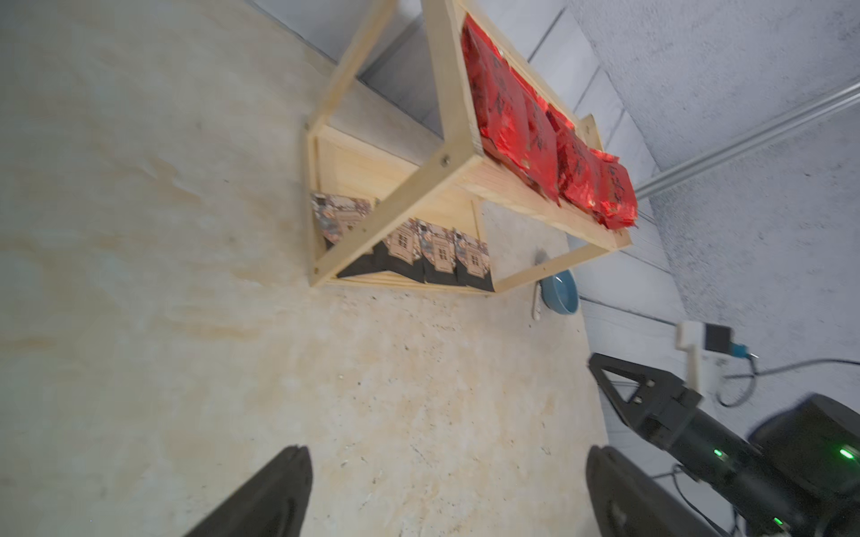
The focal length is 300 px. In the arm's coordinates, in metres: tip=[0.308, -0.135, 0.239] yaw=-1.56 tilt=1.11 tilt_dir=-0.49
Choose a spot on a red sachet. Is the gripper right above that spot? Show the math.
Red sachet: pixel (616, 209)
Where the gripper would land: (246, 442)
Gap right in the image ≈ 0.240 m
Gap up in the image ≈ 0.208 m
Image right, in the arm's axes = (cos(yaw), sin(yaw)) = (cos(-1.56), sin(-1.56)) = (0.011, -1.000)
Image up, in the arm's axes = (-sin(yaw), cos(yaw)) = (1.000, 0.011)
Move = gap right * image right + gap up * image up = 0.240 * (0.011, -1.000) + 0.208 * (1.000, 0.011) = (0.211, -0.238) m
Target = tip + move = (0.308, -0.135) + (0.211, -0.238) = (0.519, -0.373) m
Length of the move = sqrt(0.211^2 + (-0.238)^2) = 0.318 m
Lined up (within 0.02 m)? 0.318 >= 0.02, so no
